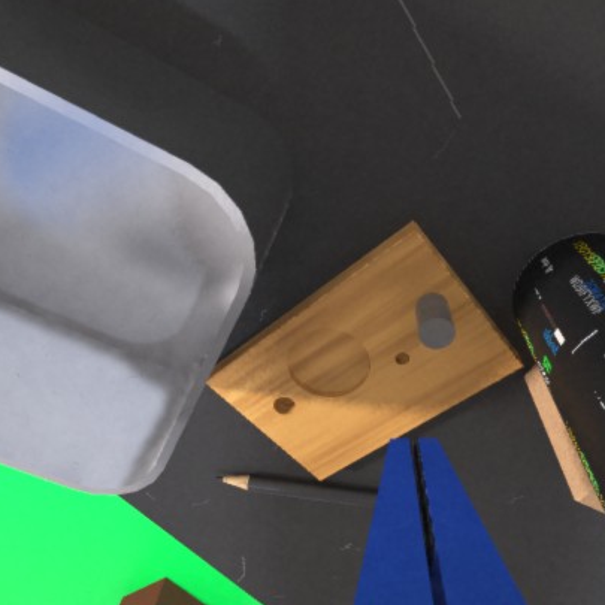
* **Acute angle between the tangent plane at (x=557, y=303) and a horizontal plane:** 90 degrees
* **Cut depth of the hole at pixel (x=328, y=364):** 4 millimeters
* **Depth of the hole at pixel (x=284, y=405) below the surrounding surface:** 8 millimeters
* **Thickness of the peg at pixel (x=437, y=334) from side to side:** 14 millimeters
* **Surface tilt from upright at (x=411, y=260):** 90 degrees
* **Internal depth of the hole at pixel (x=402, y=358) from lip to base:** 4 millimeters
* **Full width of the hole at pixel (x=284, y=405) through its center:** 11 millimeters
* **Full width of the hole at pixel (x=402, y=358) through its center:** 6 millimeters
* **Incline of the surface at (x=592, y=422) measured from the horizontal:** 90 degrees
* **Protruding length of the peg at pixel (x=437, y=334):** 20 millimeters
